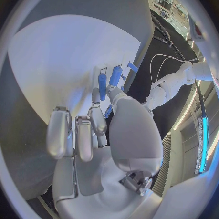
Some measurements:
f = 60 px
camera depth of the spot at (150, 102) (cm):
32.0
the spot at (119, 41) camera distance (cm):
11.2
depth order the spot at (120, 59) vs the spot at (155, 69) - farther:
spot at (155, 69)
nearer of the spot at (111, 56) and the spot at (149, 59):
spot at (111, 56)
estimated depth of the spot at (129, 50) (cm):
17.8
